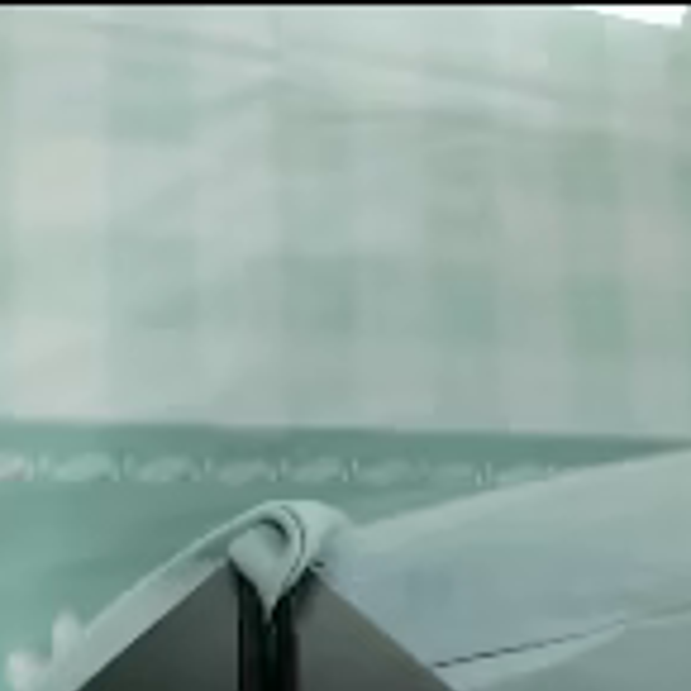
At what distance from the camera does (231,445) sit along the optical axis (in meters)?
0.48

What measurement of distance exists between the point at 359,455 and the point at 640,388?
163mm

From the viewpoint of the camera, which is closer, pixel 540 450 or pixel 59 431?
pixel 59 431

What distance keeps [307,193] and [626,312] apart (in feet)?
0.59

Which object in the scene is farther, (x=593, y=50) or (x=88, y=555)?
(x=593, y=50)

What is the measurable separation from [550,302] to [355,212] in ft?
0.36

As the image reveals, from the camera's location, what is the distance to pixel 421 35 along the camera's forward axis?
57.5 cm

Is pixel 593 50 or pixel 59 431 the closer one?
pixel 59 431

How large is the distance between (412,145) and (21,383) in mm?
223

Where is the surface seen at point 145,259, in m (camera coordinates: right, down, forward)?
(-0.084, -0.036, 0.483)

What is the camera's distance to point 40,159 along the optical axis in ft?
1.55

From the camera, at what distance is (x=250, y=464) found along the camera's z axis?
0.48 m

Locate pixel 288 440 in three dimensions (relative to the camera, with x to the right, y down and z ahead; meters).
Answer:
(-0.025, 0.041, 0.492)

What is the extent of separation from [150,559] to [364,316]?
150 millimetres

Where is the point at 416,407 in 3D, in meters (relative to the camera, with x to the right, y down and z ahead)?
(0.032, 0.028, 0.524)

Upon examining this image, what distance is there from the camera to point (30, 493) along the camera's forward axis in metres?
0.44

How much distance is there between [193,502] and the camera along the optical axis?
465 millimetres

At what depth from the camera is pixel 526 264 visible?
1.868 ft

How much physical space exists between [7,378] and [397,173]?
0.21 m

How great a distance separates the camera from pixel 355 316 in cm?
52.1

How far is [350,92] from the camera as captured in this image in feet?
1.80
